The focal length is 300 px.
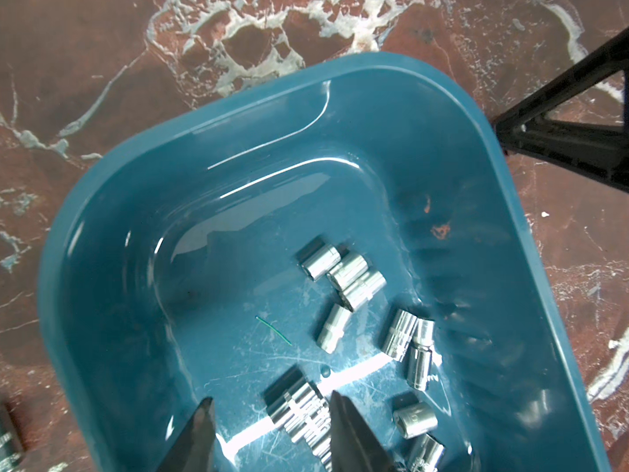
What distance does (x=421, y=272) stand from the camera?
0.179 m

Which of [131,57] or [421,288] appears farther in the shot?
[421,288]

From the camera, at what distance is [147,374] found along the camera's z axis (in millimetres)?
117

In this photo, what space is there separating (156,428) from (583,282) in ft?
0.903

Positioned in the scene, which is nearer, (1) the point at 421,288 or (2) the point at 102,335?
(2) the point at 102,335

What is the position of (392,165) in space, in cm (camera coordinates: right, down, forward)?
(4.0, -3.4, 16.4)

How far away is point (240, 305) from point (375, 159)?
0.104 meters

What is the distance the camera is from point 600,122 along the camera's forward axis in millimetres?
236

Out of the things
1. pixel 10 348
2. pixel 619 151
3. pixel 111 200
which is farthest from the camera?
pixel 619 151

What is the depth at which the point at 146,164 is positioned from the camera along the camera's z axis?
9.0 centimetres

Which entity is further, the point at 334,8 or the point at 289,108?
the point at 334,8

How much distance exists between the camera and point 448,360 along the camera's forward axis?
0.604 ft

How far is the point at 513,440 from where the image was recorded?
0.167m

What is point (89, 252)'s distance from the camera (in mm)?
88

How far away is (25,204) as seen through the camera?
12.5 cm

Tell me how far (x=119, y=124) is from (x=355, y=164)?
0.415 ft

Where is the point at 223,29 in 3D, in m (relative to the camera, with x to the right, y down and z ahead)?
(-0.050, -0.104, 0.156)

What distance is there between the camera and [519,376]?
15.0 centimetres

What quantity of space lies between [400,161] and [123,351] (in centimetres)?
14.9

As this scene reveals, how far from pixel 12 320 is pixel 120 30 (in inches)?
5.67

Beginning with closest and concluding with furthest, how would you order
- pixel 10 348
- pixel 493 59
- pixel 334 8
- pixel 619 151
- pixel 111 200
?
pixel 111 200 < pixel 10 348 < pixel 619 151 < pixel 334 8 < pixel 493 59

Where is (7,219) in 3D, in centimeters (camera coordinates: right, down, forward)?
(-14.6, -0.7, 12.2)

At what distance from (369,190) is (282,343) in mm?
94
